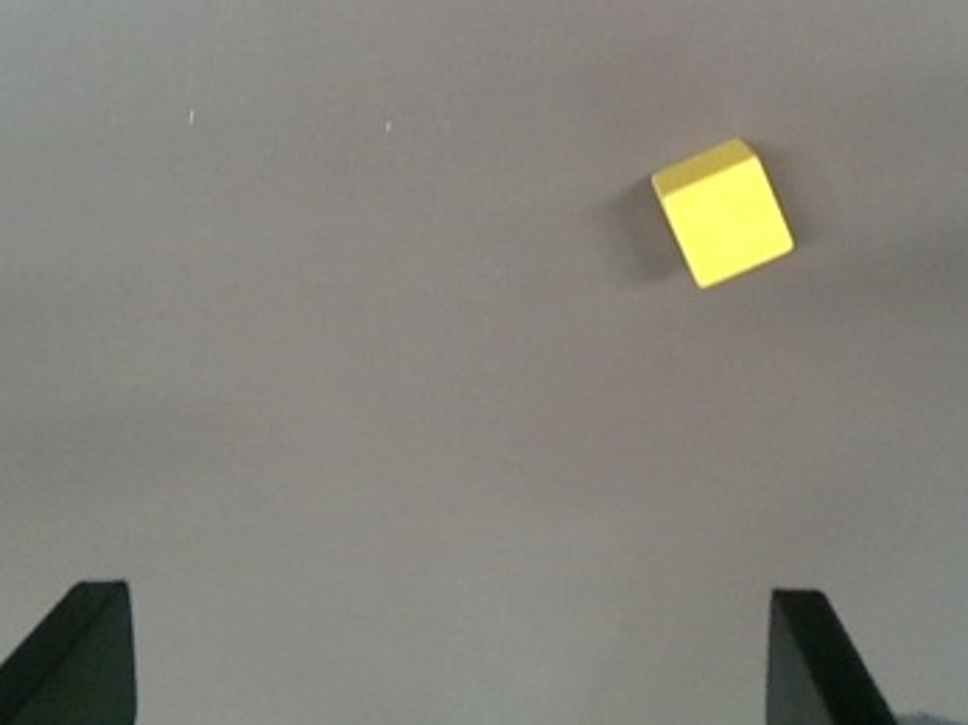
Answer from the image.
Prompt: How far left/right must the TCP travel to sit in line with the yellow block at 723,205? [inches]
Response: That's 4.1in right.

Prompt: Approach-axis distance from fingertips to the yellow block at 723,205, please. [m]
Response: Something like 0.353m.

